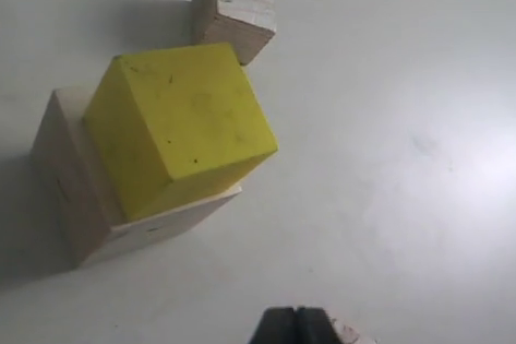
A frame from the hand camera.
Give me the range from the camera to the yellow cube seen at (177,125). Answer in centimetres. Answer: Approximately 23.4 centimetres.
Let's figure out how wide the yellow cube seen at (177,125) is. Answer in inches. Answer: 3.2 inches
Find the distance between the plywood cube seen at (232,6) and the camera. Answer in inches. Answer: I'd say 15.8 inches.
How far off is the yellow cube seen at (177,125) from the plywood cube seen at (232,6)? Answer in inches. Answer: Close to 7.9 inches.
